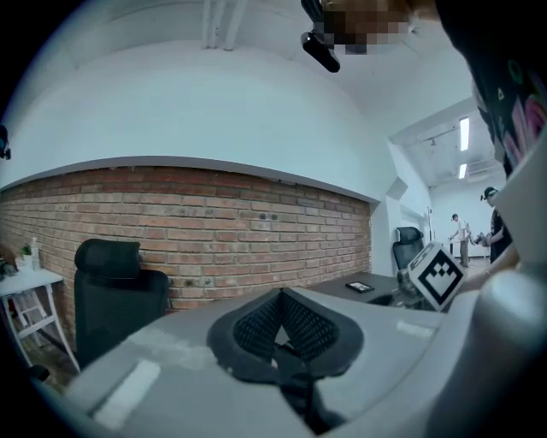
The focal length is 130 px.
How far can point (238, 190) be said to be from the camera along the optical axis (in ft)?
2.215

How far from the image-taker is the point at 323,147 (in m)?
0.778

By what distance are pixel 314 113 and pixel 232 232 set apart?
1.035 metres

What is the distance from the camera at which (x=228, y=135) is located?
1.785ft

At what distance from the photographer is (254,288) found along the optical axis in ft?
2.122

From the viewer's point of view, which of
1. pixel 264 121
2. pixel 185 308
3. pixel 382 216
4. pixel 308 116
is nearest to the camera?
pixel 185 308

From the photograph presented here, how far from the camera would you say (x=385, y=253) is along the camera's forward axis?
1.014 m

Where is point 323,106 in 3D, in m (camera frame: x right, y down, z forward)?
(0.415, -0.986, 0.854)

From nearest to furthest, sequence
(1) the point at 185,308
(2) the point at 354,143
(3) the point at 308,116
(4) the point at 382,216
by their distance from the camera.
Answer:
1. (1) the point at 185,308
2. (3) the point at 308,116
3. (2) the point at 354,143
4. (4) the point at 382,216

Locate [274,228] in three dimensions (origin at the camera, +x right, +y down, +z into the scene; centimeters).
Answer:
(-0.2, 4.5, 73.4)

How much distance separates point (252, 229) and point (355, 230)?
894 mm

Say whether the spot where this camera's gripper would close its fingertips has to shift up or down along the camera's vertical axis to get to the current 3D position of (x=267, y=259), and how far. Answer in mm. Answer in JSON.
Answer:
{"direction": "down", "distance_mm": 161}

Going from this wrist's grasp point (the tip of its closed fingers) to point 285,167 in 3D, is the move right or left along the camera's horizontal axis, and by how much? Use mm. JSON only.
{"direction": "right", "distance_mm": 44}

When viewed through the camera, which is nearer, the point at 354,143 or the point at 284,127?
the point at 284,127

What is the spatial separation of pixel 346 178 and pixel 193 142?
964 millimetres

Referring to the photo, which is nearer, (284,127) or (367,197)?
(284,127)

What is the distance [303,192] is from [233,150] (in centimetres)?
50.4

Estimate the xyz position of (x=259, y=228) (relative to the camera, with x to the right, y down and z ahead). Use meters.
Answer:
(-0.086, 0.043, 0.700)

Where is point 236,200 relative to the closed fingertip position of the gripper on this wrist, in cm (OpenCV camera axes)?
(-21.5, -16.3, 55.7)

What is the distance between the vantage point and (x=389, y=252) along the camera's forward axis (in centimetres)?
98.7

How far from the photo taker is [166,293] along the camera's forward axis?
403mm

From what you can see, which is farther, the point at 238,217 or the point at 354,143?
the point at 354,143

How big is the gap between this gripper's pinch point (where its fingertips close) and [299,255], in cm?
69.9

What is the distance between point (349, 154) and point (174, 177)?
1.207 metres

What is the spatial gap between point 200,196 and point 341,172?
2.972ft

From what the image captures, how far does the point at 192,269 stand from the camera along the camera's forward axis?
0.545 m

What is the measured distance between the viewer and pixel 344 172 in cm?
84.0
